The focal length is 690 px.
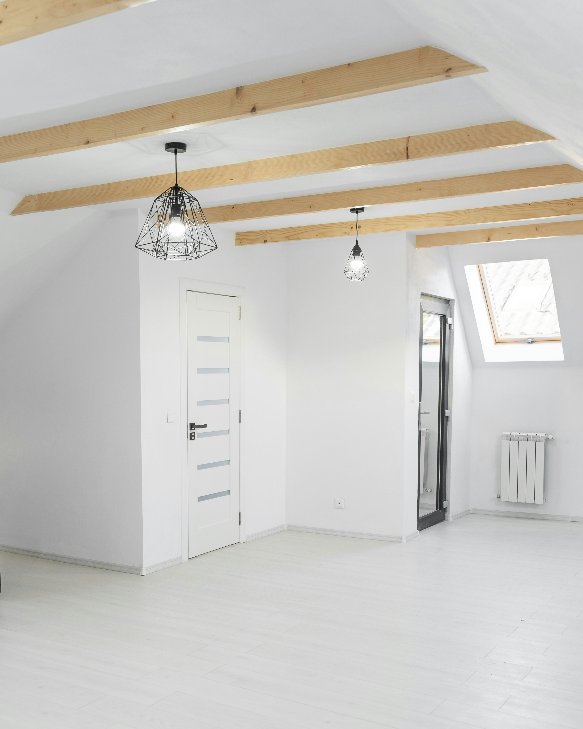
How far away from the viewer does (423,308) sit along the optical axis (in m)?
6.39

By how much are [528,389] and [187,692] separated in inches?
198

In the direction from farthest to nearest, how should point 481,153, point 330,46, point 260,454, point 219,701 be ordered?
point 260,454 → point 481,153 → point 219,701 → point 330,46

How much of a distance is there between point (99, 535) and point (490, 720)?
3266 millimetres

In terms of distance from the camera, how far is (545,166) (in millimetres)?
3961

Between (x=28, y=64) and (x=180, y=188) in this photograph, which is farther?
(x=180, y=188)

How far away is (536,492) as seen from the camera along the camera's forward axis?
692 centimetres

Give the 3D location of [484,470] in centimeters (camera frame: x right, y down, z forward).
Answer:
(204, 111, 729)

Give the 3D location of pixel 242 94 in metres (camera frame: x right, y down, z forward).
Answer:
(-0.20, -1.10, 2.81)

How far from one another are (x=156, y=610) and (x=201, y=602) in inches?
11.9

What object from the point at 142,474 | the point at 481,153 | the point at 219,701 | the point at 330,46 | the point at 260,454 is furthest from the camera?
the point at 260,454

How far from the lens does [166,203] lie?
3654 mm

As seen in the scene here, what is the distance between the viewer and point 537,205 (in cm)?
492

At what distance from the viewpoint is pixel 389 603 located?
14.4ft

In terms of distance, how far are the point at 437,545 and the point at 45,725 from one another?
375 cm

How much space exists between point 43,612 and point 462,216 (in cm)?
395

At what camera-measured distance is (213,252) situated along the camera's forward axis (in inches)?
225

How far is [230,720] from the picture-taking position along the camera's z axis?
291cm

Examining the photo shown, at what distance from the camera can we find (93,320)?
17.2ft

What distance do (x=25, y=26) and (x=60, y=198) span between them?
2.62 m

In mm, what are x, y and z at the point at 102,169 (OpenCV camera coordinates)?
(-1106, -1143, 4043)

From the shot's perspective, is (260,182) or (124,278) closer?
(260,182)
